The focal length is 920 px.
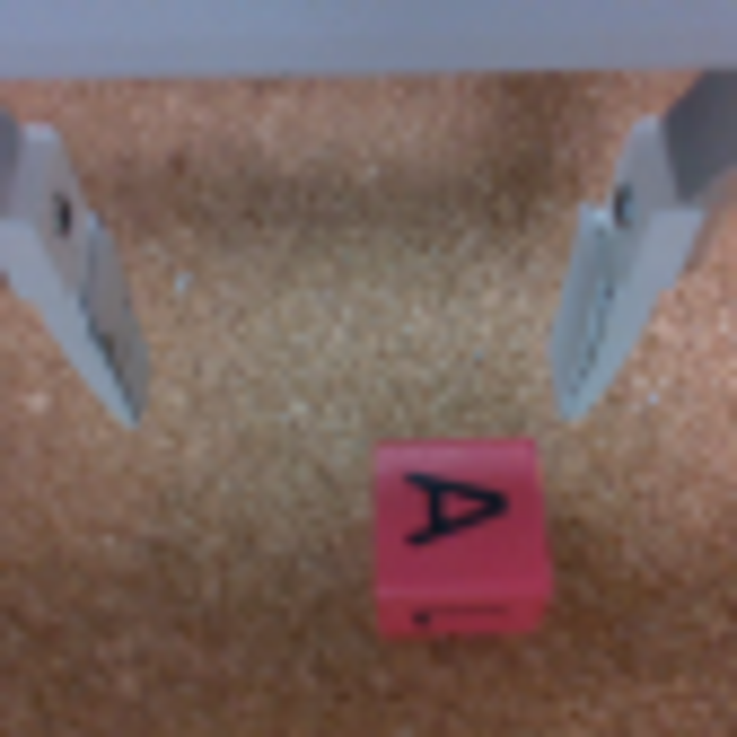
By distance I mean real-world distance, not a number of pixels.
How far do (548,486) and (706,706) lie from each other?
60 mm

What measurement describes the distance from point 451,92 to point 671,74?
7.3 cm

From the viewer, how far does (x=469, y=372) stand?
250mm

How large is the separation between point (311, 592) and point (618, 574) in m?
0.073

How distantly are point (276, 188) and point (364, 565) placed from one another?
0.409 ft

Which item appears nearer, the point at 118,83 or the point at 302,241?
the point at 302,241

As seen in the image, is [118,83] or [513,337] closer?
[513,337]

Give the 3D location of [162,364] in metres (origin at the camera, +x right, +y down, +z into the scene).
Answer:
(-0.059, -0.002, 0.253)

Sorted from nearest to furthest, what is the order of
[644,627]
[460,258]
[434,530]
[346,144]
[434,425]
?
[434,530] → [644,627] → [434,425] → [460,258] → [346,144]

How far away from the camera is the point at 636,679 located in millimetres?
207

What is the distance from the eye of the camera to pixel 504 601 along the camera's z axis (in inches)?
7.38

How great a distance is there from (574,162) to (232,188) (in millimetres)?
107

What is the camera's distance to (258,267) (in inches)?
10.62

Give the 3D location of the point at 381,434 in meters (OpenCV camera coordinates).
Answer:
(0.001, 0.017, 0.241)

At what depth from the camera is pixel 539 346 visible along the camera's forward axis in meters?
0.254

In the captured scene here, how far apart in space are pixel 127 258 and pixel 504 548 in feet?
0.484

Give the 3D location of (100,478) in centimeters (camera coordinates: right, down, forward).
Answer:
(-7.0, 2.8, 23.5)

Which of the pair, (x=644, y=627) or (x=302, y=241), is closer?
(x=644, y=627)

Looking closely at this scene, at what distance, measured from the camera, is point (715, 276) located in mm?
265

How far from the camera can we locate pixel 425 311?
261mm

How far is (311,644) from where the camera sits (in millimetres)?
213

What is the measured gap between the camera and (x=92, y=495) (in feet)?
0.763

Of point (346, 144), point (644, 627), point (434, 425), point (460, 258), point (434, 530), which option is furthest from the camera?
point (346, 144)
